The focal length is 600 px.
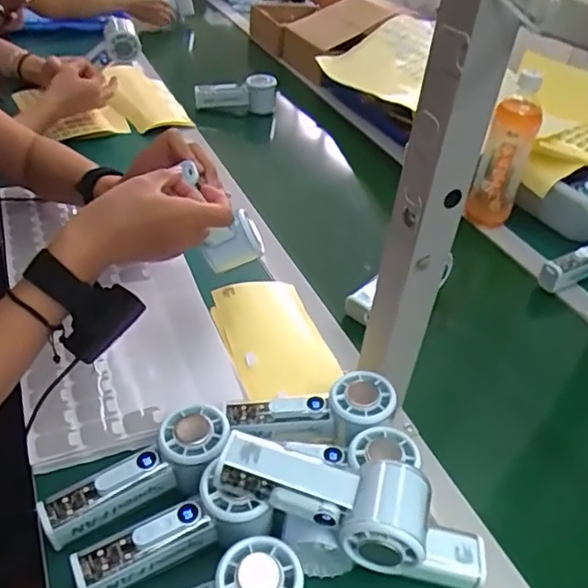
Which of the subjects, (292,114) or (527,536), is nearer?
(527,536)

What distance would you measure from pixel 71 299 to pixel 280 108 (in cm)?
80.7

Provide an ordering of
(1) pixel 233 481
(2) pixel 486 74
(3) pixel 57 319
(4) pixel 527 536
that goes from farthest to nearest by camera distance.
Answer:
(4) pixel 527 536
(3) pixel 57 319
(1) pixel 233 481
(2) pixel 486 74

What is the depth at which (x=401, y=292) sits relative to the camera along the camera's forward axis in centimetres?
49.2

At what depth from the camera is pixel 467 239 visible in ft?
3.120

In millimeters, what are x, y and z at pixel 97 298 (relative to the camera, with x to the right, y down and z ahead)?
(-163, 4, 500)

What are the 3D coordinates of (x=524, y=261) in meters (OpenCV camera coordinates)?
(0.366, -0.052, 0.958)

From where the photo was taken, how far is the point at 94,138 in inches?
41.49

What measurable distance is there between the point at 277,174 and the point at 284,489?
0.981 meters

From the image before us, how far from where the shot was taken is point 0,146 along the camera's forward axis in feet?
2.480

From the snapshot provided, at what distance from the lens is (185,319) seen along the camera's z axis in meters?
0.636

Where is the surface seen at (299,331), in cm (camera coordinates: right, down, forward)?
(0.7, 4.6, 72.8)

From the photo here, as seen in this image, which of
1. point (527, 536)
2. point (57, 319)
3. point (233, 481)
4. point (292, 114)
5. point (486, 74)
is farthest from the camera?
point (292, 114)

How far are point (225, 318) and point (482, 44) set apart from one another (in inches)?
16.86

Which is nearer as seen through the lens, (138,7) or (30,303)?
(30,303)

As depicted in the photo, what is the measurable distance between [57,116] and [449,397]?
2.726 ft

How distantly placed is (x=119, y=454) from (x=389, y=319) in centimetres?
26.1

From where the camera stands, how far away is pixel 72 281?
48.4cm

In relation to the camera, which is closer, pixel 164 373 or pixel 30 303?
pixel 30 303

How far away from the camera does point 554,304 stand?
81.1 centimetres

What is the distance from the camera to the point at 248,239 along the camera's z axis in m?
0.666

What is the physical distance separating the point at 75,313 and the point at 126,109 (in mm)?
787

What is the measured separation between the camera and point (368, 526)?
39.4 cm
